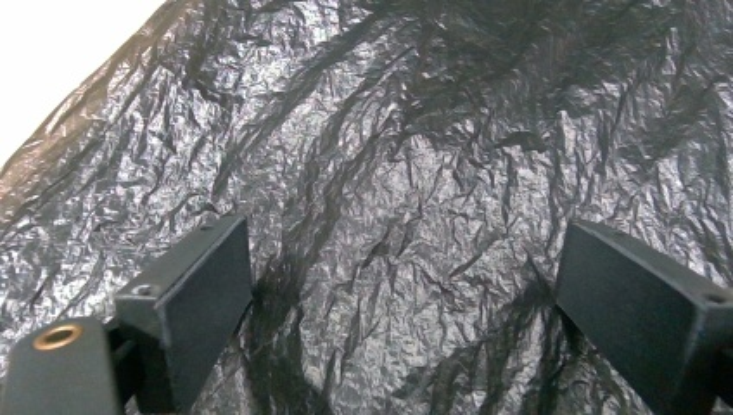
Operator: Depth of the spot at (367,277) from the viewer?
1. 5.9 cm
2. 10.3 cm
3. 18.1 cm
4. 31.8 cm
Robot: 2.
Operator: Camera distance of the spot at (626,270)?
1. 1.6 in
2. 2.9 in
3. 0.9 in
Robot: 2.
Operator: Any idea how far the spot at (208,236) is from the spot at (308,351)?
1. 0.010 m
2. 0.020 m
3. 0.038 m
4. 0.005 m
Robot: 3.
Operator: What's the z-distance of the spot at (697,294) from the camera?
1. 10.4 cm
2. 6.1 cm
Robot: 2.
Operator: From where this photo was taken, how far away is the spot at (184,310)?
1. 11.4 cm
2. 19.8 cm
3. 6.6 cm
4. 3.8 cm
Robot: 3.
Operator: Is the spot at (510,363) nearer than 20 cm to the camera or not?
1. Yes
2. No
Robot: 1.
